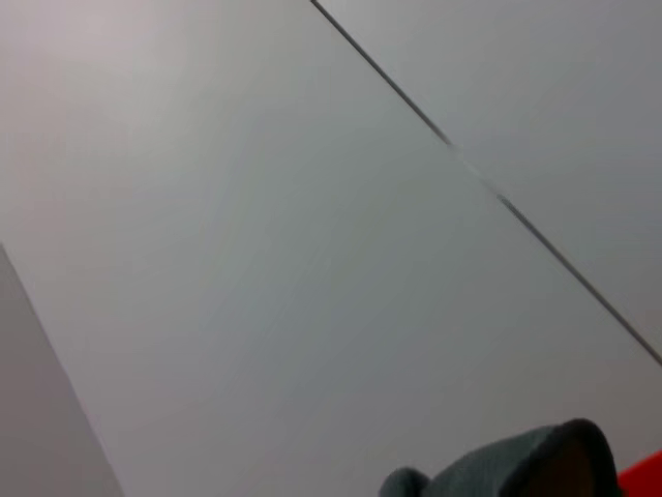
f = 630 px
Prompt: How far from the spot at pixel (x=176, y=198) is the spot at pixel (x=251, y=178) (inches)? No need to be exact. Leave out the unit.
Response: 3

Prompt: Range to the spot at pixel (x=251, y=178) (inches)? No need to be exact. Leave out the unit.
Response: 23

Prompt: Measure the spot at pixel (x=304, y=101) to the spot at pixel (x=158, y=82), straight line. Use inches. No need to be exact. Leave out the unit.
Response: 6

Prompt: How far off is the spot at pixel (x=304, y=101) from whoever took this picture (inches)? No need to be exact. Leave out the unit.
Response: 24

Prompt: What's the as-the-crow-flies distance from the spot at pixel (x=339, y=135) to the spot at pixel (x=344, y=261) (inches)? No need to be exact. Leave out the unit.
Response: 5

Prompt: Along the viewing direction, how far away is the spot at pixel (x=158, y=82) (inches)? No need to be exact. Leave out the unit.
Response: 25

